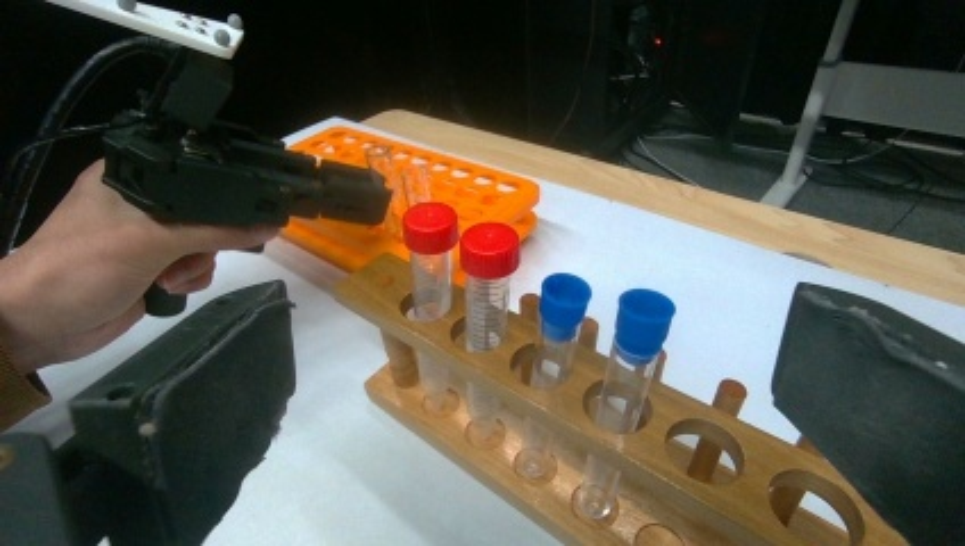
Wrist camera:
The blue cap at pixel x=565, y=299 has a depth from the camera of 158 mm.
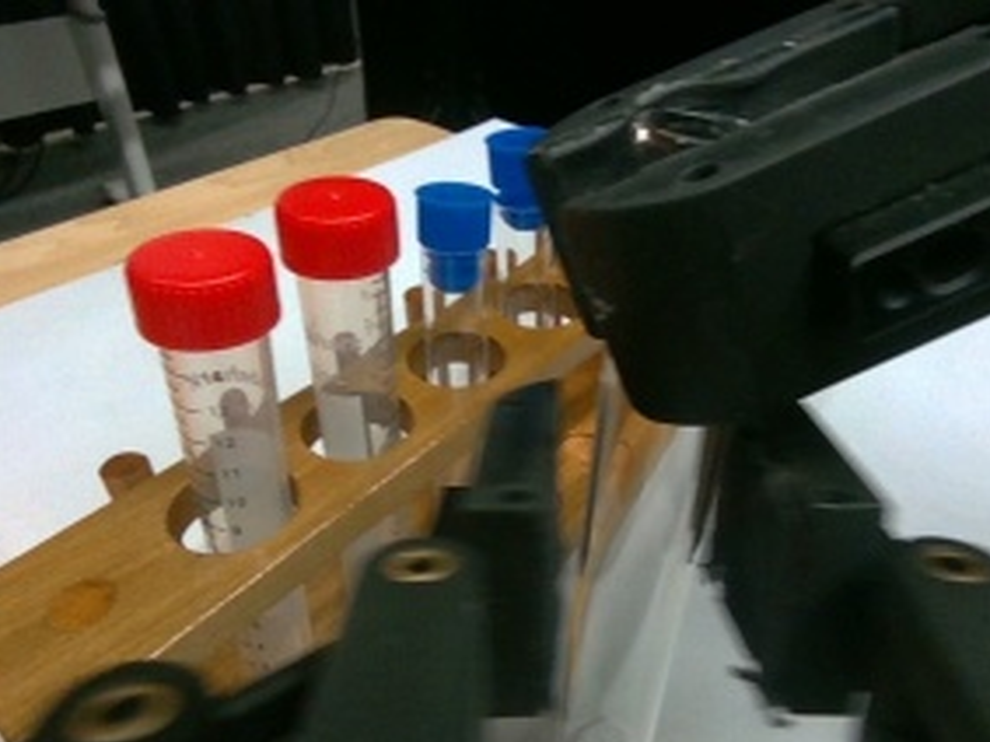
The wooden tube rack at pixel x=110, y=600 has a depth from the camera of 120 mm.
